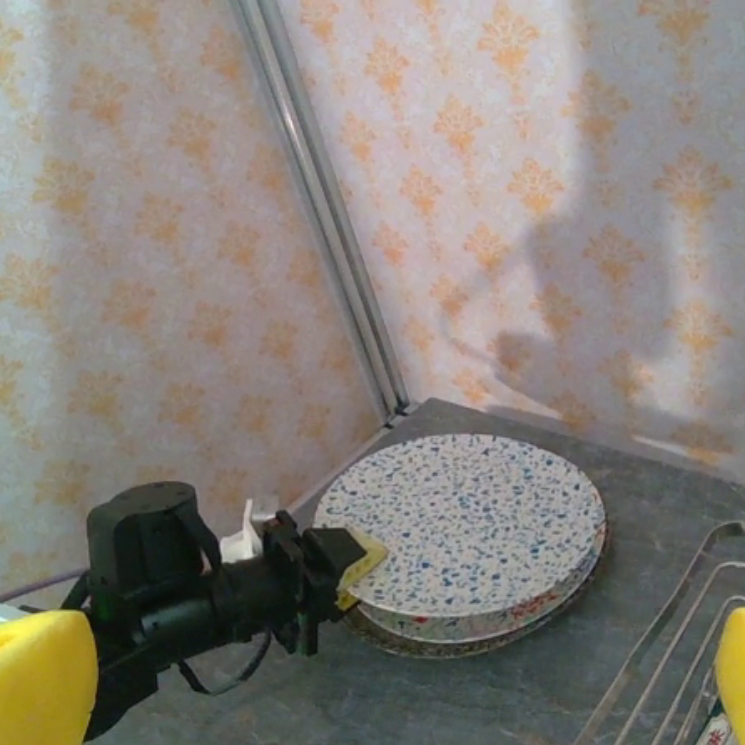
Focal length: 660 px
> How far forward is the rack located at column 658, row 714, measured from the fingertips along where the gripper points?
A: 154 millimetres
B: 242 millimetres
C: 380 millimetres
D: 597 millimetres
B
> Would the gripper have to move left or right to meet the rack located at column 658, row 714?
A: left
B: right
B
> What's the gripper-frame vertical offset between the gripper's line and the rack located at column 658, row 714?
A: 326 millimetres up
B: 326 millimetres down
B
